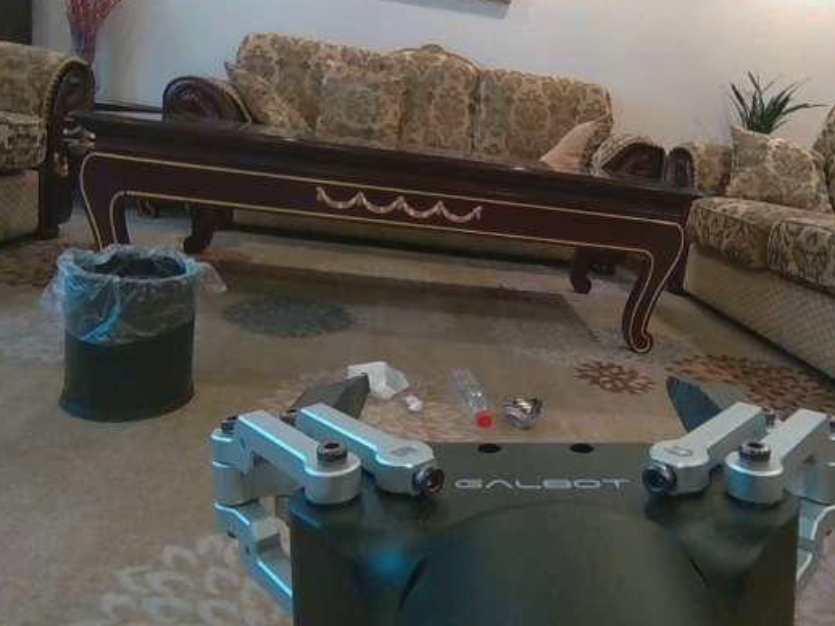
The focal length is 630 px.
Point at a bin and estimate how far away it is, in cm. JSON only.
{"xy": [128, 329], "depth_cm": 109.3}
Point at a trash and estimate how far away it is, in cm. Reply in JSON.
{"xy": [471, 396], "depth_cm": 132.0}
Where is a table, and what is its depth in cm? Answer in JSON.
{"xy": [386, 191], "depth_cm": 173.6}
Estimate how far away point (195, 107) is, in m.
2.713
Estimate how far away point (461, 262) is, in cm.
286.4
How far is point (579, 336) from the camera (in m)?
1.998
